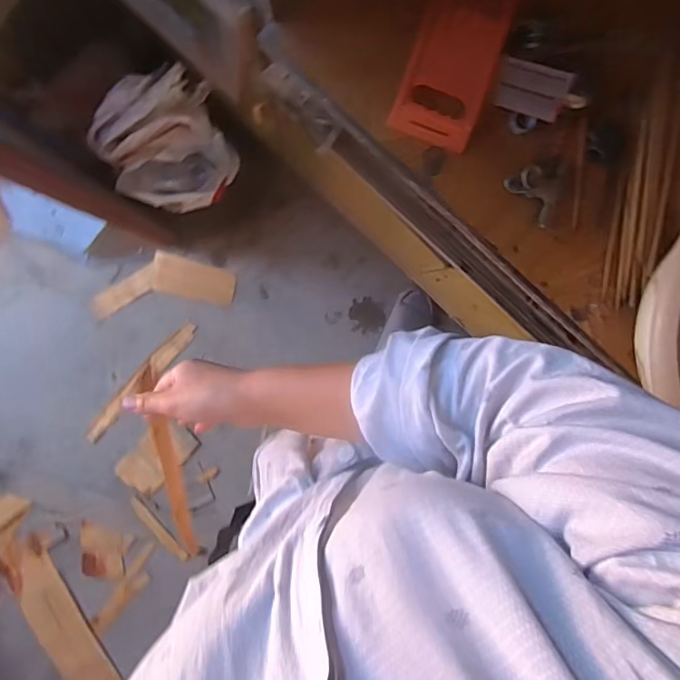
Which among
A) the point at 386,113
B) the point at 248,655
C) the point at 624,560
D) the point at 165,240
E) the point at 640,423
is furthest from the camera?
the point at 165,240

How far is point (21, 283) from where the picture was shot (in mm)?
1421

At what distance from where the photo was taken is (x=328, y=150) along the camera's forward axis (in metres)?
0.831

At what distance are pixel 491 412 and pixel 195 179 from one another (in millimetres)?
976

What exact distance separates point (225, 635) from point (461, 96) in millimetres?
539

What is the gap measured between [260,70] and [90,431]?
1.218 m

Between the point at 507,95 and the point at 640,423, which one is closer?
the point at 640,423

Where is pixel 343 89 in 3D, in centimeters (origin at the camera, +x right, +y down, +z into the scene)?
(0.3, -27.6, 55.6)

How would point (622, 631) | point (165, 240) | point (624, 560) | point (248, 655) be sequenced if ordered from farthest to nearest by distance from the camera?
point (165, 240) > point (248, 655) > point (624, 560) > point (622, 631)

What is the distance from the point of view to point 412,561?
221mm

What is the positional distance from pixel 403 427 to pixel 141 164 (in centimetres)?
95.3

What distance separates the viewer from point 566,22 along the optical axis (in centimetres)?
62.5

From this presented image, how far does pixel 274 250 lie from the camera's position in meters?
1.468

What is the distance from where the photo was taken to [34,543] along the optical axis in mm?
1503

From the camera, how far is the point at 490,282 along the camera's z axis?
81.8cm

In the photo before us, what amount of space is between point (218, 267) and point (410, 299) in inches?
21.62

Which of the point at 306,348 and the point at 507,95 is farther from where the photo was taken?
the point at 306,348

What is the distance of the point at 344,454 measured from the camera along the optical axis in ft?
1.623

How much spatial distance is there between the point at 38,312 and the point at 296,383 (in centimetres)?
134.7

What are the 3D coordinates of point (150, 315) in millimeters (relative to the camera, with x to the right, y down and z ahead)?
(-548, -69, 1458)

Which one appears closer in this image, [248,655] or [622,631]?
[622,631]

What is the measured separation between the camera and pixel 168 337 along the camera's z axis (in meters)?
1.460

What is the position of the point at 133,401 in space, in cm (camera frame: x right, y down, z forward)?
(-19.0, 5.6, 46.6)
